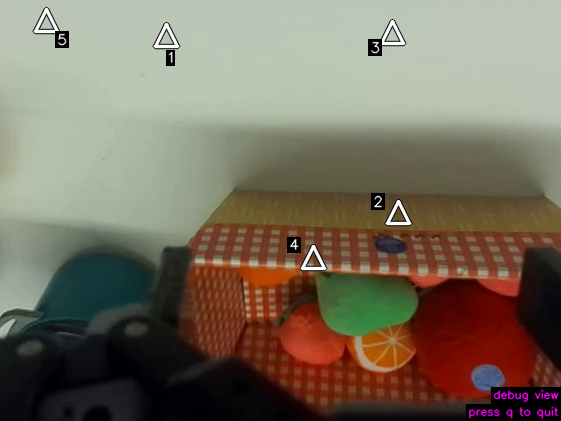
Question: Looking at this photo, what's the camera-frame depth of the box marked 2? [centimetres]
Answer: 41.0 cm.

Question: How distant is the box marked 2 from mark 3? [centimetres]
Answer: 11.7 cm.

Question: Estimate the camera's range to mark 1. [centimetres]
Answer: 37.6 cm.

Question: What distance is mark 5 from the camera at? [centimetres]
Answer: 37.6 cm.

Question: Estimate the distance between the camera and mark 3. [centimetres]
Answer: 36.5 cm.

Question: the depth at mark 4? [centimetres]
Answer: 35.7 cm.

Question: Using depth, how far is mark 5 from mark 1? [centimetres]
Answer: 7.8 cm.

